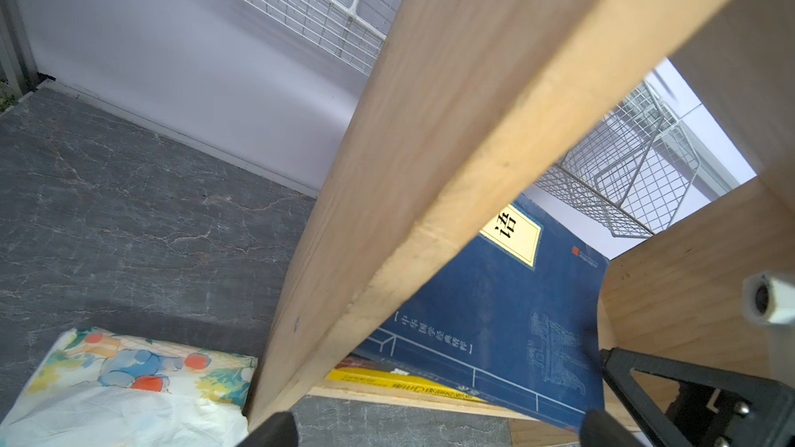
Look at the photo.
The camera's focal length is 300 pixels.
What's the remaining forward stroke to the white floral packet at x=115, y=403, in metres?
0.095 metres
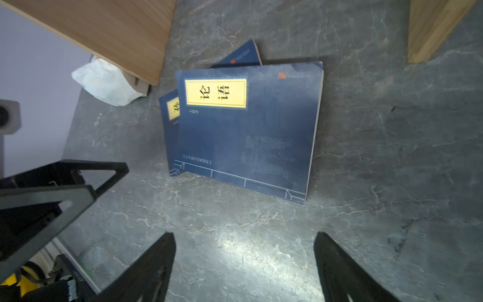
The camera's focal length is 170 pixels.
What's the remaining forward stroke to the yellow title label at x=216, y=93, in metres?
0.155 metres
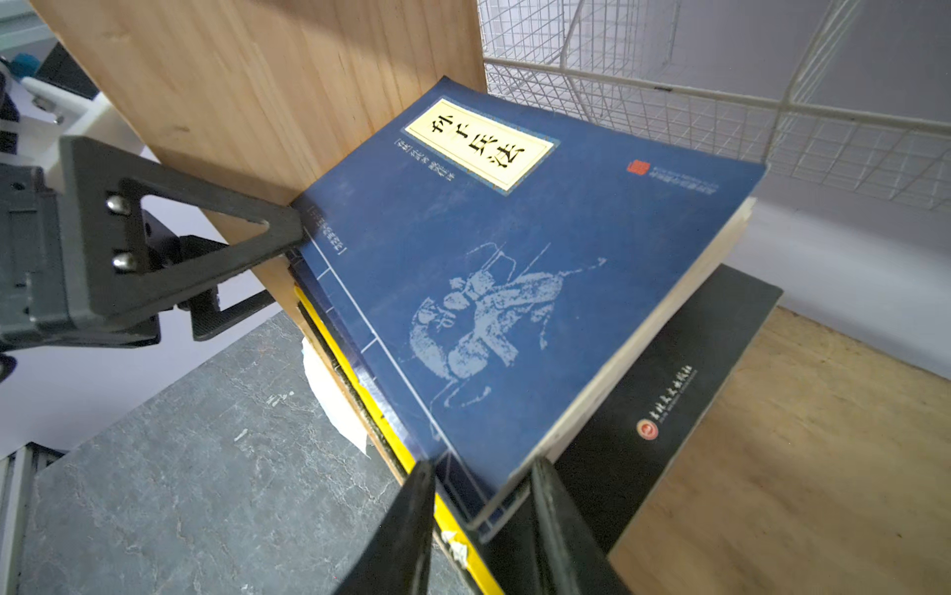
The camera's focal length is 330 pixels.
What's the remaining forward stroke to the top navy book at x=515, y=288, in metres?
0.041 metres
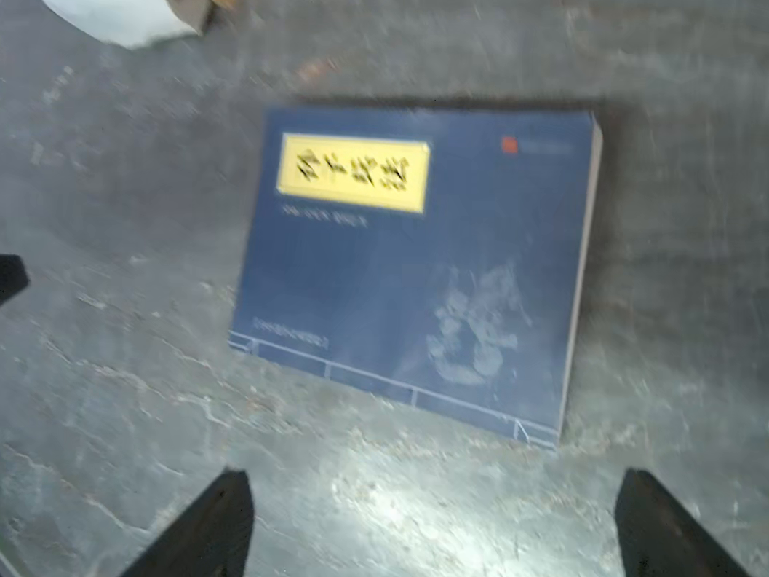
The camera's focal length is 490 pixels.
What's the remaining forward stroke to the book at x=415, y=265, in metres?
0.140 metres
